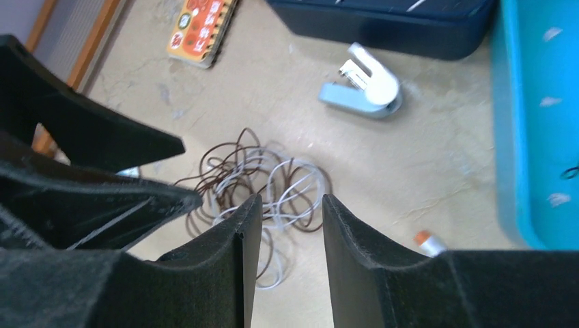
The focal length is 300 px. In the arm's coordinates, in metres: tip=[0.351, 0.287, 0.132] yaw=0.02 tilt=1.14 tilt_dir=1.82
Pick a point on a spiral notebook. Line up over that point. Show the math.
Spiral notebook: at (199, 29)
Spot straight below the gripper: (353, 209)
Offset right in the picture ≈ -0.170 m
Offset up in the picture ≈ 0.212 m
Picture right, in the arm's axes = (cos(yaw), sin(yaw)) = (cos(0.02), sin(0.02)) = (1.000, 0.020)
Picture up, in the arm's axes = (-sin(yaw), cos(yaw)) = (-0.020, 1.000)
Move = offset right × picture right + offset up × picture up = -0.170 × (1.000, 0.020) + 0.212 × (-0.020, 1.000) = (-0.174, 0.209) m
Goal = tip + move = (0.351, 0.287) + (-0.174, 0.209) = (0.177, 0.496) m
Distance to move = √((-0.174)² + 0.209²) = 0.272 m
Already lined up (within 0.02 m)? 0.272 ≥ 0.02, so no
